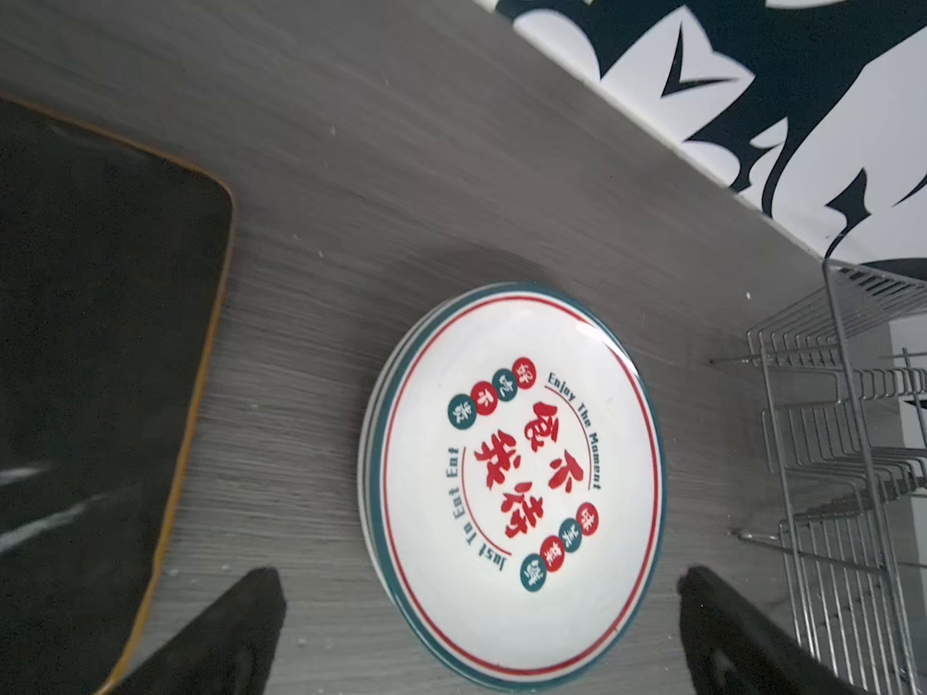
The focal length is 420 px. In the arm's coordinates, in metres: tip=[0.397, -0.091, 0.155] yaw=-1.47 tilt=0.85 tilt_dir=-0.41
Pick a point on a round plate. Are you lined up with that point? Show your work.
Round plate: at (516, 454)
Going straight down, the gripper lands at: (336, 527)
Offset right in the image ≈ 0.098 m
Offset up in the image ≈ 0.034 m
Image right, in the arm's axes = (cos(yaw), sin(yaw)) = (cos(-1.47), sin(-1.47)) = (0.101, -0.995)
Image up, in the arm's axes = (-sin(yaw), cos(yaw)) = (0.995, 0.101)
Move = offset right × image right + offset up × image up = 0.098 × (0.101, -0.995) + 0.034 × (0.995, 0.101) = (0.044, -0.094) m
Target = tip + move = (0.397, -0.091) + (0.044, -0.094) = (0.441, -0.185) m
Distance to move = √(0.044² + (-0.094)²) = 0.104 m
Lined up (within 0.02 m)? 0.104 ≥ 0.02, so no
